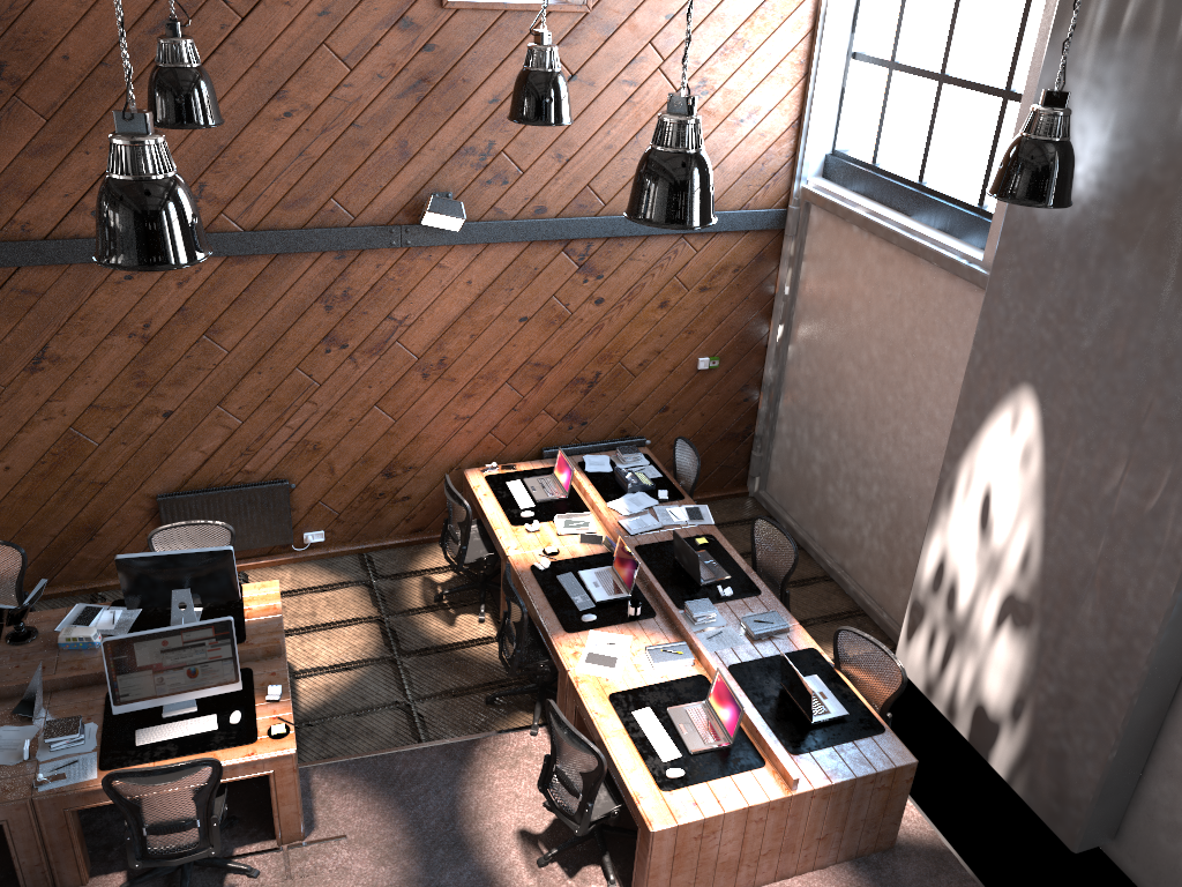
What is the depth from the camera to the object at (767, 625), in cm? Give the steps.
Opposite edges: (744, 630), (785, 619)
True size parallel to the image plane ≈ 29.5 cm
Apparent size = sqrt((785 - 744)^2 + (630 - 619)^2) = 42 px
Focal length ≈ 1020 px
Distance from the camera = focal length * true size / apparent size = 1020 * 29.5 / 42 = 716.4 cm
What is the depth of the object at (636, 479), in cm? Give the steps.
Opposite edges: (615, 479), (651, 479)
True size parallel to the image plane ≈ 30.8 cm
Apparent size = 651 - 615 = 36 px
Distance from the camera = focal length * true size / apparent size = 1020 * 30.8 / 36 = 872.7 cm
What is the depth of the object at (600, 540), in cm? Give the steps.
Opposite edges: (579, 537), (615, 544)
True size parallel to the image plane ≈ 27.9 cm
Apparent size = sqrt((615 - 579)^2 + (544 - 537)^2) = 37 px
Distance from the camera = focal length * true size / apparent size = 1020 * 27.9 / 37 = 769.1 cm
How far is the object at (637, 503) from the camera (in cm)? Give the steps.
Opposite edges: (611, 508), (652, 496)
True size parallel to the image plane ≈ 34.9 cm
Apparent size = sqrt((652 - 611)^2 + (508 - 496)^2) = 43 px
Distance from the camera = focal length * true size / apparent size = 1020 * 34.9 / 43 = 827.9 cm
